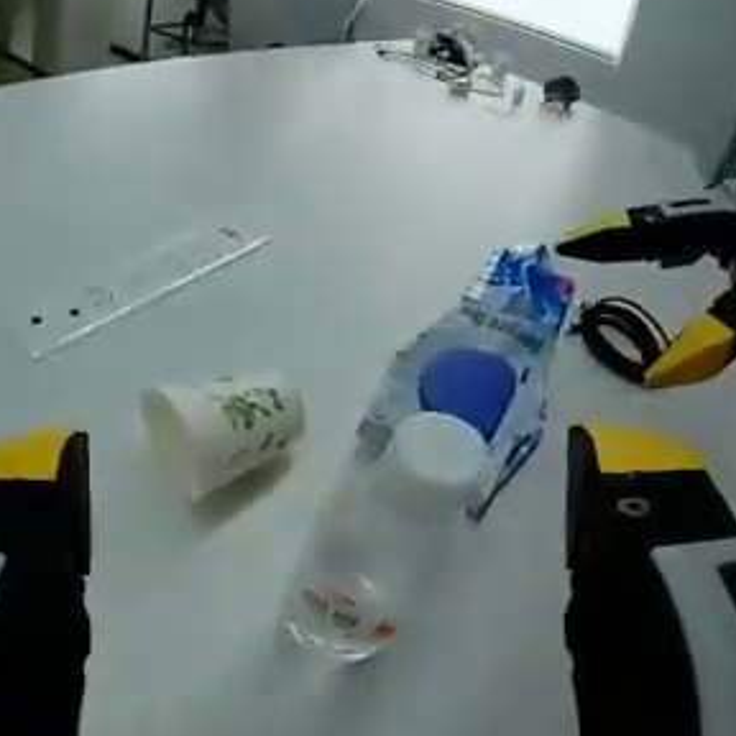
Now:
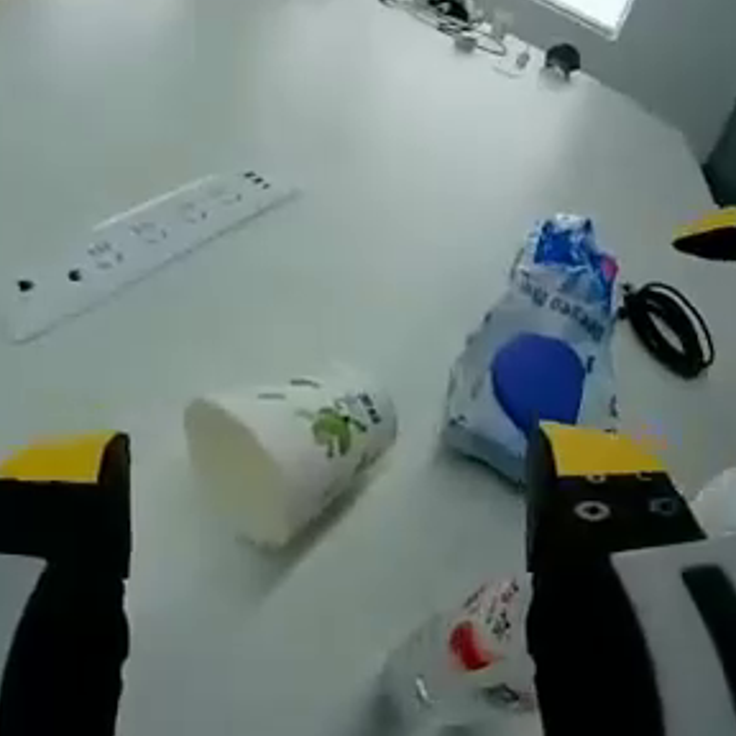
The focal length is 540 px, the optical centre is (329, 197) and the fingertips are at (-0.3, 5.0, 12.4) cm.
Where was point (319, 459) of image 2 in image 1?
[225, 431]
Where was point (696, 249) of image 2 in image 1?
[585, 253]
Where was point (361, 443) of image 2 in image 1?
[266, 424]
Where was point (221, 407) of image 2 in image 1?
[163, 394]
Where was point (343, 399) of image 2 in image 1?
[252, 391]
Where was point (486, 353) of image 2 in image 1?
[415, 367]
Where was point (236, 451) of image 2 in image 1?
[169, 424]
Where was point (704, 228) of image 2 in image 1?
[584, 232]
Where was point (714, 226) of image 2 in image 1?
[595, 228]
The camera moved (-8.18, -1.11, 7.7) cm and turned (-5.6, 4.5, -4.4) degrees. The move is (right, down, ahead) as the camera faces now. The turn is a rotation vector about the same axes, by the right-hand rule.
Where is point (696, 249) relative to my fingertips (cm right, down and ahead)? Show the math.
Same point in image 1: (585, 253)
Lens distortion: too large to triangulate
Estimated depth ≈ 25.0 cm
Right of the camera ≈ 20.6 cm
Down from the camera ≈ 2.9 cm
From the fingertips = (right, down, depth) - fingertips = (20.6, 2.9, 25.0) - (-0.3, 5.0, 12.4) = (20.9, -2.1, 12.6) cm
Between the fingers? no
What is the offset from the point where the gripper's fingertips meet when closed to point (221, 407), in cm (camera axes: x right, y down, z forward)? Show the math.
Same point in image 1: (163, 394)
Lens distortion: too large to triangulate
Estimated depth ≈ 20.5 cm
Right of the camera ≈ -4.4 cm
Down from the camera ≈ 8.6 cm
From the fingertips = (right, down, depth) - fingertips = (-4.4, 8.6, 20.5) - (-0.3, 5.0, 12.4) = (-4.1, 3.6, 8.1) cm
Between the fingers? no
